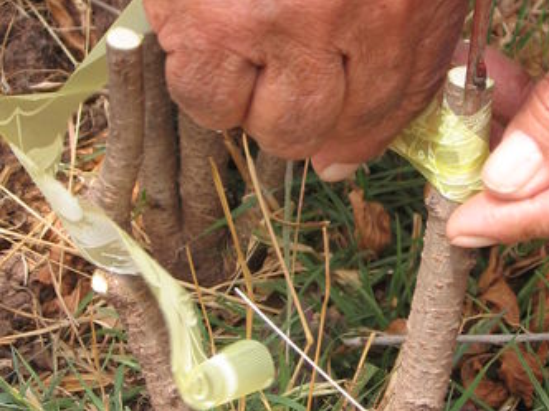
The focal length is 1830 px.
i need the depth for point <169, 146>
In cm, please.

approx. 62.6 cm

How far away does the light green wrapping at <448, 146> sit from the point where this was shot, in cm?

approx. 47.7 cm

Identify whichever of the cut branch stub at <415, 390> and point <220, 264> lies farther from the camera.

point <220, 264>

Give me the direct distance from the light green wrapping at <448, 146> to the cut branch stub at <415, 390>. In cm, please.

approx. 7.1 cm

